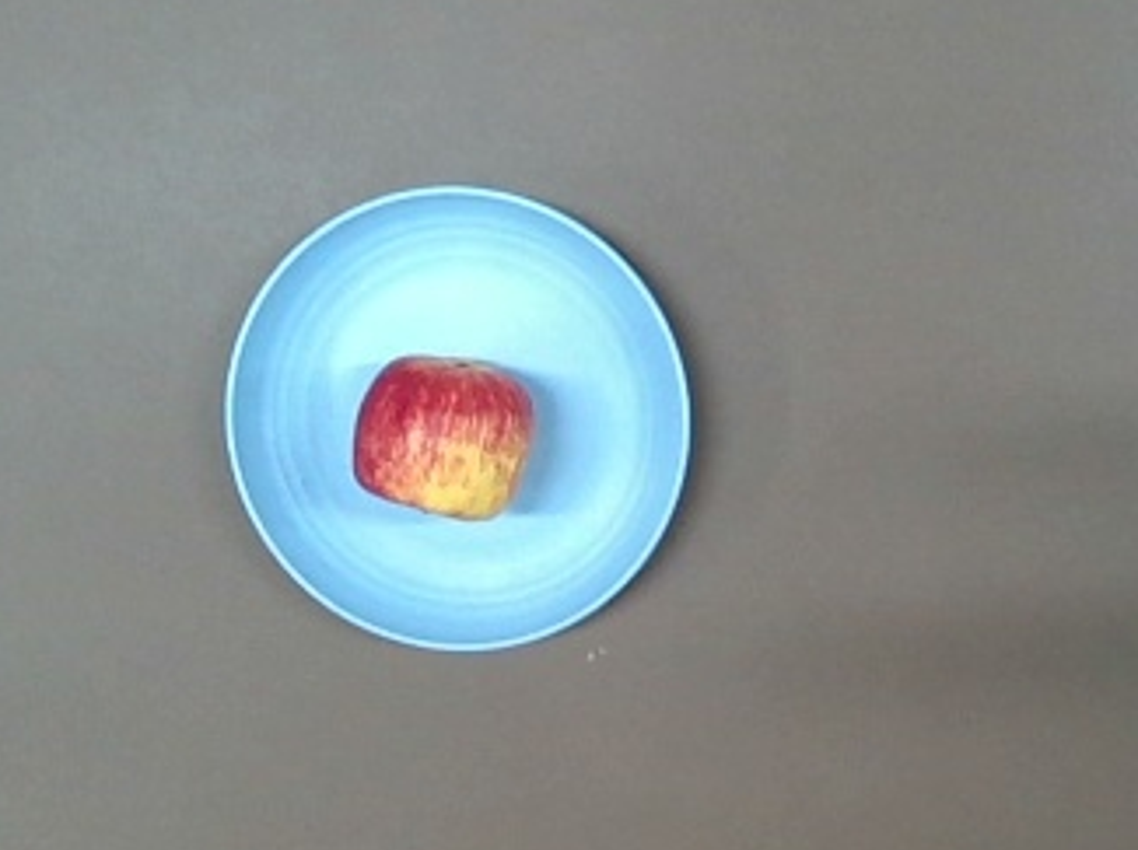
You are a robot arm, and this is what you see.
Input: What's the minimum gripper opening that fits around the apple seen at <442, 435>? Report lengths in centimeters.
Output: It's about 6.7 centimeters across.
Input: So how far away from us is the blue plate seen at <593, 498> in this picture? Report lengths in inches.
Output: The camera is 23.6 inches from the blue plate seen at <593, 498>.
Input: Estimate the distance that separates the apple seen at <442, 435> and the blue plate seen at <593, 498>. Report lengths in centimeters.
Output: Straight line: 9.1 centimeters.
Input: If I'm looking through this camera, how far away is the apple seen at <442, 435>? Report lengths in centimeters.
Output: Approximately 52.9 centimeters.
